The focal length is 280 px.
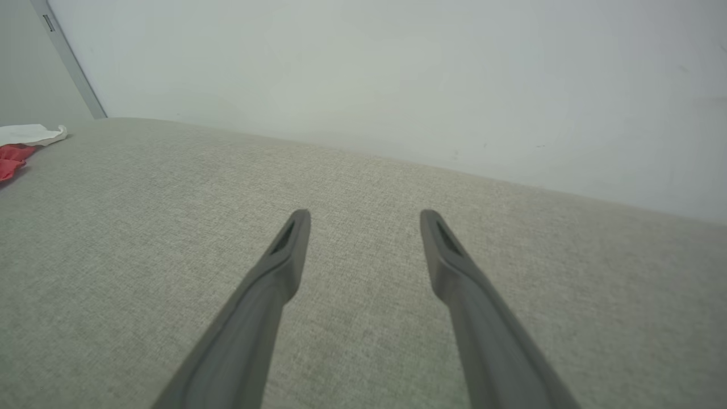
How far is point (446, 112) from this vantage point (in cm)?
40.4

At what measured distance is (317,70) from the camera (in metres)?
0.447

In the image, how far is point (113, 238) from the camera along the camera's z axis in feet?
0.636

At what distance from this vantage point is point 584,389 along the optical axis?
0.115 m

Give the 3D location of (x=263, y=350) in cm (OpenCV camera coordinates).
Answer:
(-2.4, 3.6, 6.5)

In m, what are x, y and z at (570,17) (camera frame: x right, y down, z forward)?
(0.230, -0.203, 0.295)

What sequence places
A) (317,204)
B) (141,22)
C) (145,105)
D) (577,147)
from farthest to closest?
1. (145,105)
2. (141,22)
3. (577,147)
4. (317,204)

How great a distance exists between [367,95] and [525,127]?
23.4cm

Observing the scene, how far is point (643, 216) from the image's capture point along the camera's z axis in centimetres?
21.9

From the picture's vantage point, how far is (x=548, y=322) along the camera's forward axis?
141 millimetres

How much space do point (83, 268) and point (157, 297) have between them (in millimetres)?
67

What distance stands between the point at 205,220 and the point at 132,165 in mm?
159

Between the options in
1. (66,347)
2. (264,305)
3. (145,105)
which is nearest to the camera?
(264,305)

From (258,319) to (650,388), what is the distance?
0.171 m

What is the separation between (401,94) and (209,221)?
0.321 metres

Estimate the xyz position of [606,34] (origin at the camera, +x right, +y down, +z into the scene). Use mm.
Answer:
(268, -183, 290)

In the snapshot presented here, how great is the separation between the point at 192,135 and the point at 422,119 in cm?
32.7

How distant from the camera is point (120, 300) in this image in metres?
0.153

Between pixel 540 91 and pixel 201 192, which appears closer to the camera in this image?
pixel 201 192

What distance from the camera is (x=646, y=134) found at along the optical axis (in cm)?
32.2

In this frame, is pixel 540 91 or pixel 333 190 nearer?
pixel 333 190

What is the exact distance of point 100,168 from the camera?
0.286 metres

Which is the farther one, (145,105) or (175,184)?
(145,105)
